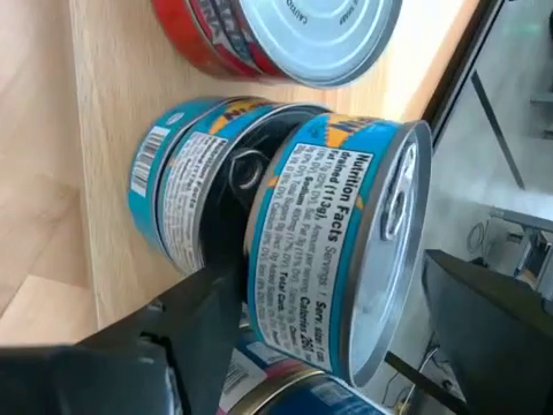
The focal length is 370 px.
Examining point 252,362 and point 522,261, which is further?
point 522,261

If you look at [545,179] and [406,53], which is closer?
[406,53]

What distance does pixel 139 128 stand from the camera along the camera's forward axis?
0.17 meters

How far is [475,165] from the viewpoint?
240.1 centimetres

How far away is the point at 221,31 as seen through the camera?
12.8 centimetres

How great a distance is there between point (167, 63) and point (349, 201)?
0.12 m

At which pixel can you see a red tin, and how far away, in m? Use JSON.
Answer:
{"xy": [258, 29], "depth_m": 0.119}

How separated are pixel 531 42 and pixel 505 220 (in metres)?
1.27

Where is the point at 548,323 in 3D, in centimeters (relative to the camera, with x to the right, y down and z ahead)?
(4.7, 2.0, 6.2)

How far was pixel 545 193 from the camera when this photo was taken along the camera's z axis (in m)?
3.42

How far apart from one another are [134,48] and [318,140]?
10.0 cm

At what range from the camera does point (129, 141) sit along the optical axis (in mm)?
164

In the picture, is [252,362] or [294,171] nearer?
[294,171]

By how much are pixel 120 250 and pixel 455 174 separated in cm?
241.5

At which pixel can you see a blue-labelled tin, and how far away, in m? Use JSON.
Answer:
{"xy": [326, 241], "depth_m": 0.091}

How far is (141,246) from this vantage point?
0.18 metres

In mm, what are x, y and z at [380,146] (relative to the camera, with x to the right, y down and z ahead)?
(27, -15, 94)

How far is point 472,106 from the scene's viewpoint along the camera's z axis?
2194mm

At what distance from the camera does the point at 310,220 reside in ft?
0.30
